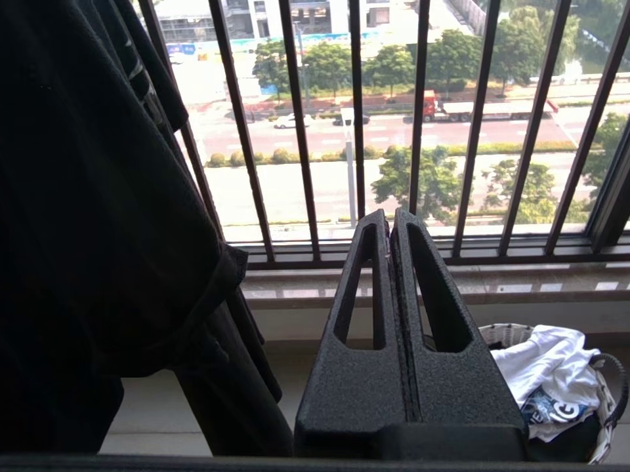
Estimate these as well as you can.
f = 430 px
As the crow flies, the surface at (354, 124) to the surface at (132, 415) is 1073 millimetres.
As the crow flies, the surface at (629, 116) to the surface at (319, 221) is 814 millimetres.
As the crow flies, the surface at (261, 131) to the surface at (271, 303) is 485 millimetres.
